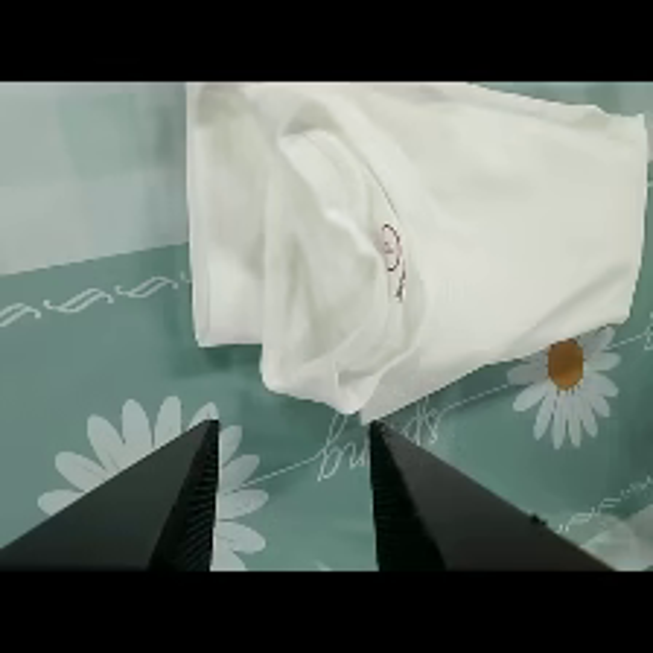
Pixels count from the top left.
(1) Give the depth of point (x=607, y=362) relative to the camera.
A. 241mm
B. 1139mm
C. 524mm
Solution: C
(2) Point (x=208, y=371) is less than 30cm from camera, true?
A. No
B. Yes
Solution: A
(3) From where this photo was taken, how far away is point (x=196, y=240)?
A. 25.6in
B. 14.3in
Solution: B
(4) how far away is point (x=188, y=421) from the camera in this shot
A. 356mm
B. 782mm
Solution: A
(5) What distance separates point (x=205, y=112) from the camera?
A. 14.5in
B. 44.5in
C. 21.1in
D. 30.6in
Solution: A
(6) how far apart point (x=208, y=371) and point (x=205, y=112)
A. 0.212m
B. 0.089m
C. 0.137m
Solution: C
